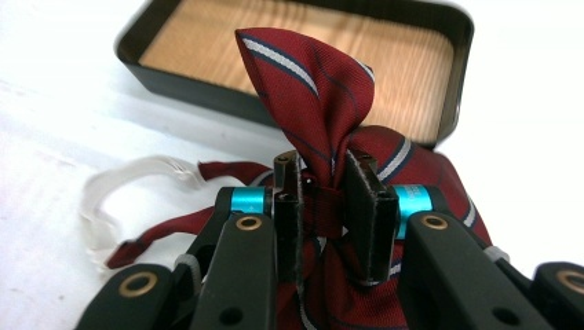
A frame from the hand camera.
Estimate depth: the surface at [164, 184].
A) 317 mm
B) 172 mm
B
Estimate depth: the surface at [29, 191].
A) 176 mm
B) 274 mm
C) 114 mm
A
Estimate depth: the surface at [485, 211].
A) 284 mm
B) 44 mm
C) 82 mm
D) 153 mm
D
Estimate depth: the surface at [171, 22].
A) 372 mm
B) 653 mm
C) 212 mm
D) 1144 mm
C
Estimate depth: the surface at [540, 32].
A) 826 mm
B) 1679 mm
C) 200 mm
D) 407 mm
C
